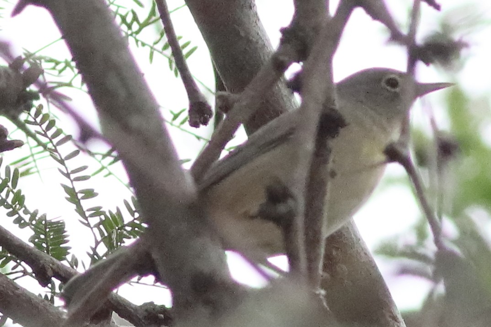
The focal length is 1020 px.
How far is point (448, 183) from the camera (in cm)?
15.1
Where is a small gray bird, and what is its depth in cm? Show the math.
Position in the image: (278, 160)
Edges: (214, 225), (447, 83)
Apparent size = sqrt((447 - 214)**2 + (225 - 83)**2) = 273 px
Real size ~ 6.5 cm
Depth = focal length * real size / apparent size = 1020 * 6.5 / 273 = 24.3 cm
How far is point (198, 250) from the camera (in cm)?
16.0
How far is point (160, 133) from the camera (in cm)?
15.9
